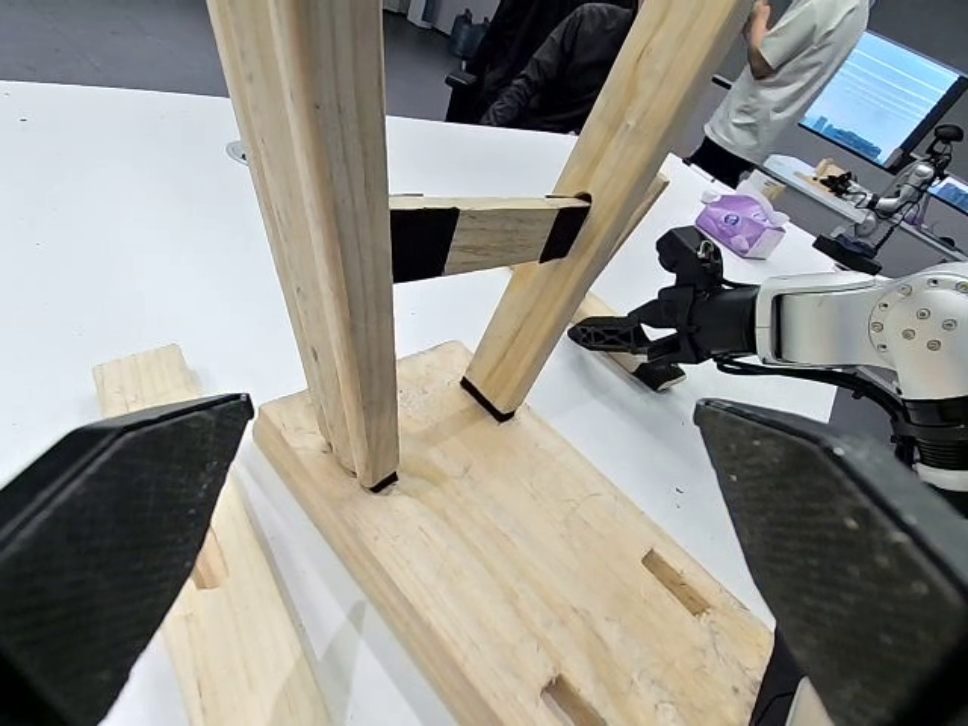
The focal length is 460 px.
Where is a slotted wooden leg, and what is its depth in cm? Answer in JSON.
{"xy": [676, 44], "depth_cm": 17.3}
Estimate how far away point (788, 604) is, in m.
0.067
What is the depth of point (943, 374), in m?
0.248
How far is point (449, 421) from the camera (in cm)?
24.5
